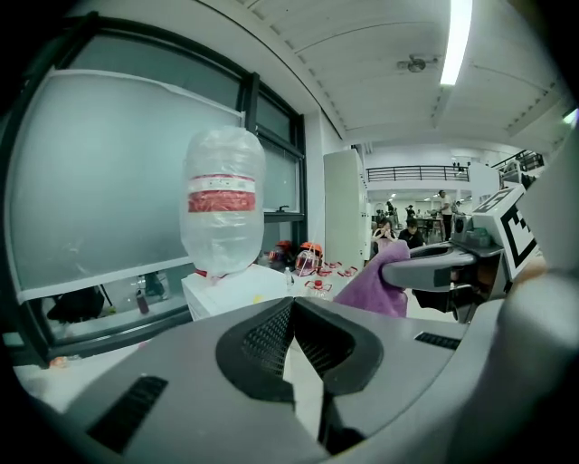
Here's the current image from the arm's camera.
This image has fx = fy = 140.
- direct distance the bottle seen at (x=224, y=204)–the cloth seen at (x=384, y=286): 14.2 inches
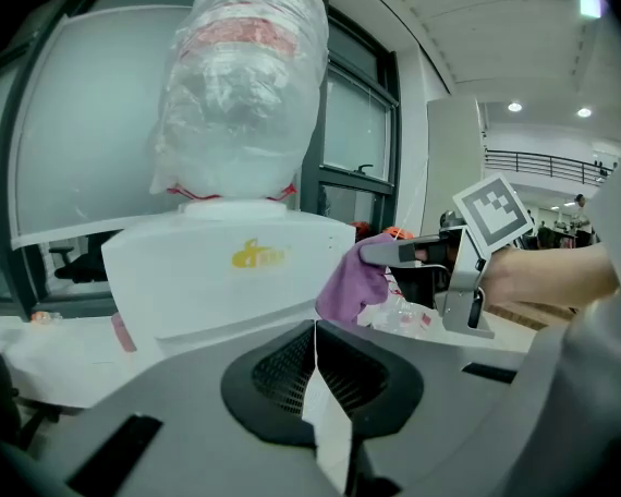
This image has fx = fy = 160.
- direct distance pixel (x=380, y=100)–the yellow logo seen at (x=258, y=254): 64.4 inches
